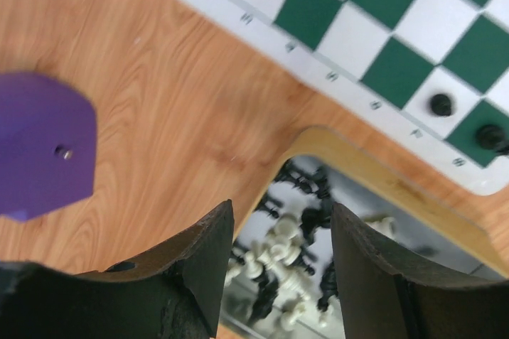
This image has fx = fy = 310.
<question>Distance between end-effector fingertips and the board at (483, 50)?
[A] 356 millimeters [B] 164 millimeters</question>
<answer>B</answer>
